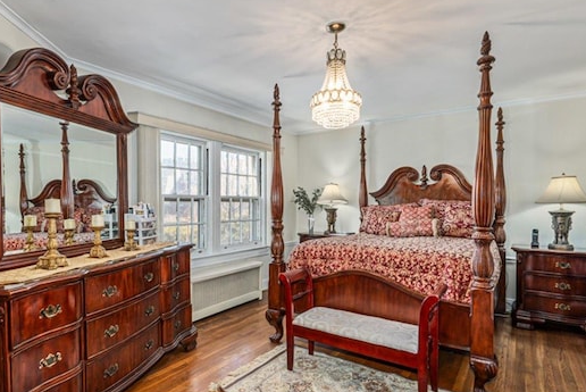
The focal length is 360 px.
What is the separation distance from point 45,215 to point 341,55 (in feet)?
7.34

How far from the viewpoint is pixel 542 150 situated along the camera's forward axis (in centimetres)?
440

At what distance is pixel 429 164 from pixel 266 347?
3241 mm

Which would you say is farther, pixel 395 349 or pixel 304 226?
pixel 304 226

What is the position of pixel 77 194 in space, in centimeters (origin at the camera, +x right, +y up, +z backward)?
(-164, 1, -264)

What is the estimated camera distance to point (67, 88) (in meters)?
2.49

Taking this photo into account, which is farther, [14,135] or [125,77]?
[125,77]

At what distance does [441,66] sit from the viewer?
3.32 meters

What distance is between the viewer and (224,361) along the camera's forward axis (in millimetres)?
2856

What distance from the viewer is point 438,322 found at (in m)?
2.69

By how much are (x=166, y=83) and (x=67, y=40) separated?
1.04 m

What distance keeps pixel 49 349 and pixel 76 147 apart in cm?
151

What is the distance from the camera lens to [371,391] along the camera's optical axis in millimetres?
2446

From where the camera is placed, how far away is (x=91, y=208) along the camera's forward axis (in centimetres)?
275

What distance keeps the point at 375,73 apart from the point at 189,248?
234 cm

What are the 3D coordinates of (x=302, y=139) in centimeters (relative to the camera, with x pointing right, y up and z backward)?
(14, 93, -603)

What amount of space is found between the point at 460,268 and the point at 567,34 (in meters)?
1.83

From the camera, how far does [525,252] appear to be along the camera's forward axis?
12.6ft

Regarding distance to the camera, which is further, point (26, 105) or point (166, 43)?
point (166, 43)

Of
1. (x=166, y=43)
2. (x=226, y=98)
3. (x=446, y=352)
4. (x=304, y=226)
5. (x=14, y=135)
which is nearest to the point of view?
(x=14, y=135)

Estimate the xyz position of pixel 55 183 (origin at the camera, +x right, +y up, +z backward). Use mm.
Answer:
(-1699, 89, -2470)

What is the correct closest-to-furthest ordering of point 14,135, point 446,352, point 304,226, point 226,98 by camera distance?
point 14,135 < point 446,352 < point 226,98 < point 304,226

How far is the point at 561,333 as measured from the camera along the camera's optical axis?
3.67m
